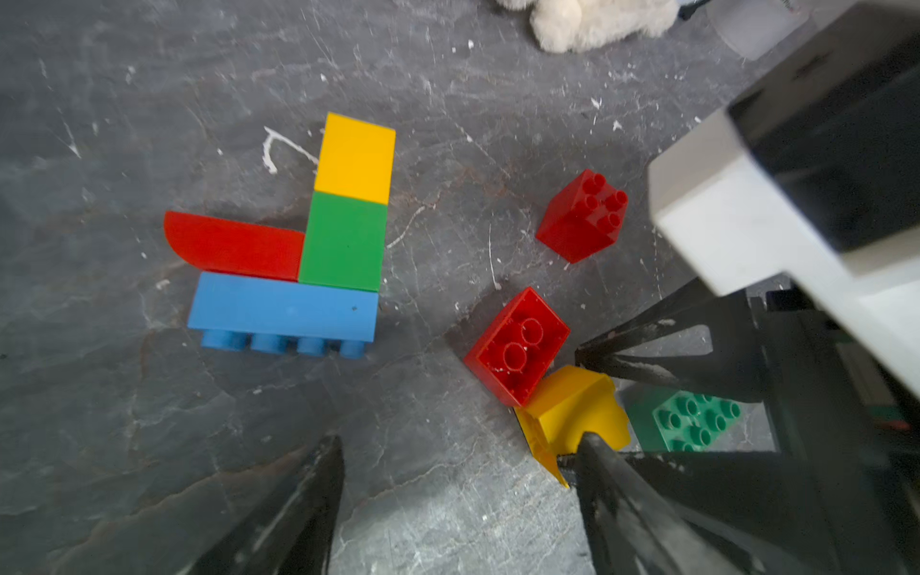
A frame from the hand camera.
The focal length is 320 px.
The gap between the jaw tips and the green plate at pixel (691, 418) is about 6.5 in.
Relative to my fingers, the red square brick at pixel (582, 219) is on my right.
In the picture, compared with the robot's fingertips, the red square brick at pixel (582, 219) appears higher.
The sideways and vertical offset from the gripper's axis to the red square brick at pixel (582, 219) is 2.7 in to the right and 1.3 in up.
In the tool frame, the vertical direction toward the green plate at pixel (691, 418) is down.
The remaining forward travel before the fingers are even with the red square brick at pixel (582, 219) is 4.3 in.
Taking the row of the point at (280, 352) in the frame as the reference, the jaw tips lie below it.
